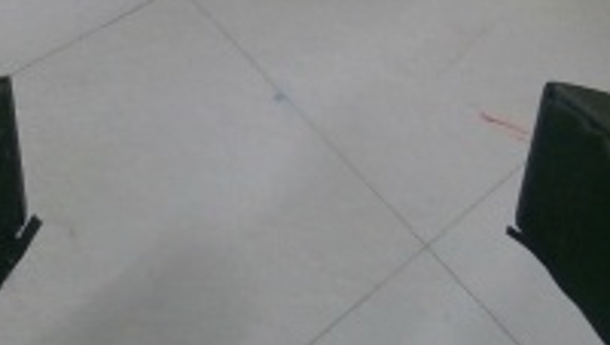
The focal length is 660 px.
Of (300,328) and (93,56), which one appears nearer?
(300,328)

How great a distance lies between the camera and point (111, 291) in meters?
0.13

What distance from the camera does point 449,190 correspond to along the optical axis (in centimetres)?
16.3

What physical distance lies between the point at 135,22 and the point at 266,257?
7.1 cm

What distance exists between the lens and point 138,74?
0.16m

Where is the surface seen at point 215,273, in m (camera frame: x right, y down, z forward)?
(-0.020, 0.022, 0.141)

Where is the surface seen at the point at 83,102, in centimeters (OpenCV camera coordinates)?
(-5.3, -1.7, 15.4)

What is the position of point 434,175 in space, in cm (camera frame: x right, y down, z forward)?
(3.1, 0.1, 16.4)

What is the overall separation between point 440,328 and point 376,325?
0.56 inches

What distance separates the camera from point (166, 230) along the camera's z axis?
14.3cm

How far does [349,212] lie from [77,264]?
62 mm

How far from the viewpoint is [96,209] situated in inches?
5.59

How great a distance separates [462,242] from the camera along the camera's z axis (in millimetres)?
157

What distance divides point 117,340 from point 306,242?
0.152ft

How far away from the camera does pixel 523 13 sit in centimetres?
19.5

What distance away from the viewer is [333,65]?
17.4cm

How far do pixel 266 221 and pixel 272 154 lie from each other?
1.8 cm

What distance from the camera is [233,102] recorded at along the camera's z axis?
0.533 feet

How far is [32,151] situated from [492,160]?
0.11m
